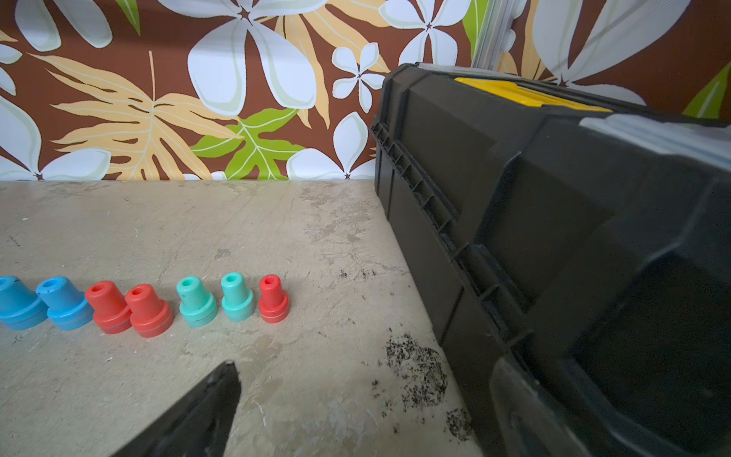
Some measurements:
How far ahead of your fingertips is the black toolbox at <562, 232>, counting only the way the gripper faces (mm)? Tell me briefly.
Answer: Roughly 36 mm ahead of the tips.
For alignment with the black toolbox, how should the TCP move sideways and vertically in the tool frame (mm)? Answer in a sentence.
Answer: The move is 84 mm to the right and 37 mm up.
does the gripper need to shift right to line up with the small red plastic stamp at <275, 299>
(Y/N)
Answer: N
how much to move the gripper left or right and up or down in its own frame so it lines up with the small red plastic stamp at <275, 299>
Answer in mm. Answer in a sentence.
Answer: Aligning the claw with the small red plastic stamp at <275, 299> in the gripper frame takes 79 mm to the left and 64 mm down.
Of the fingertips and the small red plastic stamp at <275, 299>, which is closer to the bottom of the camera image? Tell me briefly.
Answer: The fingertips are nearer the bottom of the camera image than the small red plastic stamp at <275, 299>.
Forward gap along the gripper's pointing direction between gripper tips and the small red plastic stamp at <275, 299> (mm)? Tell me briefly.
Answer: Around 111 mm forward.
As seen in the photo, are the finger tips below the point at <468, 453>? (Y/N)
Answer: N.
